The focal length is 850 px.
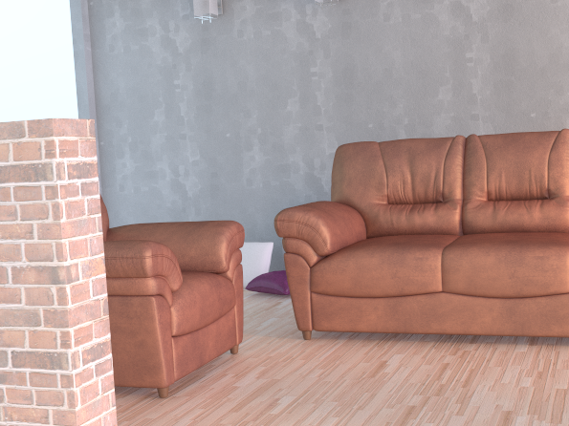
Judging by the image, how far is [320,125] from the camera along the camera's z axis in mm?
5835

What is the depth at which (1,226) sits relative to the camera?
237cm

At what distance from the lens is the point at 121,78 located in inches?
250

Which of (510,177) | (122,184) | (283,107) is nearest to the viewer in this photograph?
(510,177)

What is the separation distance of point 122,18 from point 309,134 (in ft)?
5.55

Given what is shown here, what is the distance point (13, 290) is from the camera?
2.37m

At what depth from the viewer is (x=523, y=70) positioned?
5339 millimetres

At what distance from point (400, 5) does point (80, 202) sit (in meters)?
3.70

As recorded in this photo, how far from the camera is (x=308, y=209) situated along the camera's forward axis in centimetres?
415

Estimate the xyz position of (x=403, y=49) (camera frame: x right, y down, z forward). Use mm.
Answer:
(779, -1077, 5590)

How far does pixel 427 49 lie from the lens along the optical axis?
554 cm

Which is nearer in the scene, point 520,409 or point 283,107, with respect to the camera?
point 520,409

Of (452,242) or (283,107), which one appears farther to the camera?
(283,107)

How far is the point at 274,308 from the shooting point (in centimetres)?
503

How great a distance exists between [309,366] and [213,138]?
2816 mm

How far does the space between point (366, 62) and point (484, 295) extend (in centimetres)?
235

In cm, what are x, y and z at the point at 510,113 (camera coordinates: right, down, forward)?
(143, -63, 539)

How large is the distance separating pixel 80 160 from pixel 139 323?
1.00 meters

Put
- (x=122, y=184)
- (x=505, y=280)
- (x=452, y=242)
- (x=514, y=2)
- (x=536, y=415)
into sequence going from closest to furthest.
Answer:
(x=536, y=415), (x=505, y=280), (x=452, y=242), (x=514, y=2), (x=122, y=184)

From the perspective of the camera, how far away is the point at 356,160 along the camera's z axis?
4.75m

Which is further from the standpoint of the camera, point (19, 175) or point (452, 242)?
point (452, 242)

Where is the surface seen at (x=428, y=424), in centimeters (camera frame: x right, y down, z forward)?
(48, 70, 281)

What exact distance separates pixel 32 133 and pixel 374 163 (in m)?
2.66
